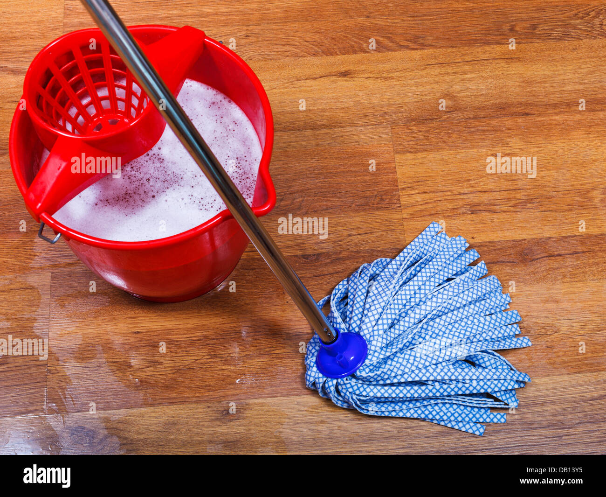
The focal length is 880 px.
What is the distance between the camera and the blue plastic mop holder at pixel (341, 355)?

It's 1.033 m away.

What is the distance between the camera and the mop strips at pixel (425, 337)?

It's 1.060 m away.

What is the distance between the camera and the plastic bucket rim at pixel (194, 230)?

It's 0.897 m away.

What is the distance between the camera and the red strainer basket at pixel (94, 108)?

It's 1.044 m away.

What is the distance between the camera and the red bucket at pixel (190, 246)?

It's 0.926 m away.

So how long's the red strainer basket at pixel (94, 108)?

I'd put the red strainer basket at pixel (94, 108) at 0.264 m.

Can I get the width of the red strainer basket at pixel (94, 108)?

About 0.160 m.

